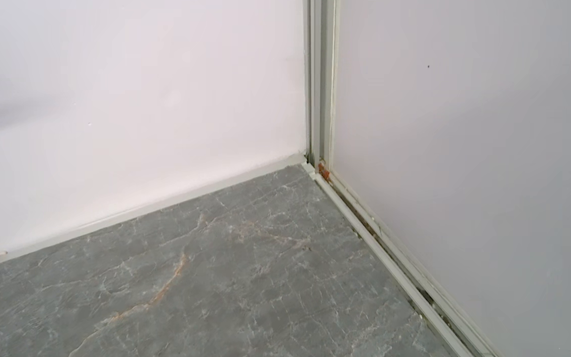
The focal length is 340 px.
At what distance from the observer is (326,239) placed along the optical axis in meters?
0.445

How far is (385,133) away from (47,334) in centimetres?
45.3

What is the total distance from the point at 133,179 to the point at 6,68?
204mm

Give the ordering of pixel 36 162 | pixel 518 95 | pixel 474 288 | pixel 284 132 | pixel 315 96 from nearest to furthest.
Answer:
pixel 518 95 < pixel 474 288 < pixel 36 162 < pixel 315 96 < pixel 284 132

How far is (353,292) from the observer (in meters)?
0.387

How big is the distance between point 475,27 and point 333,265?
0.258 m

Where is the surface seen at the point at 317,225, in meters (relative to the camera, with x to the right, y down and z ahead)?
(0.040, 0.059, 0.463)

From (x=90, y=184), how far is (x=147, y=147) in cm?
9.9

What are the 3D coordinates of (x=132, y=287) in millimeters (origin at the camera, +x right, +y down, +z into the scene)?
(-191, 127, 399)

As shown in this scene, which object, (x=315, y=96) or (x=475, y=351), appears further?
(x=315, y=96)

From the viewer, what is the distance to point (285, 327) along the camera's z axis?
35.7cm

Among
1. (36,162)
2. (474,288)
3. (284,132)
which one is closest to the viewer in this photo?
(474,288)

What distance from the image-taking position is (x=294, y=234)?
1.486 feet

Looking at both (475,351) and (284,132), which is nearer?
(475,351)

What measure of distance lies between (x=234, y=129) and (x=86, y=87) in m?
0.216

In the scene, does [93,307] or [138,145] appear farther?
[138,145]

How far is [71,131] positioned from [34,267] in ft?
0.601

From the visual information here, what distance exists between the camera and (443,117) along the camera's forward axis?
345 millimetres

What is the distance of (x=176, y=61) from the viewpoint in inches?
17.50

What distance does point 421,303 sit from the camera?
0.378 meters

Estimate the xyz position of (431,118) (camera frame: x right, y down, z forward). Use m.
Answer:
(0.140, -0.054, 0.358)

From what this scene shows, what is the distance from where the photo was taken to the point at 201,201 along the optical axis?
509 millimetres

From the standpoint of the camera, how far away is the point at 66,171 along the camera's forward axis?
1.477 ft
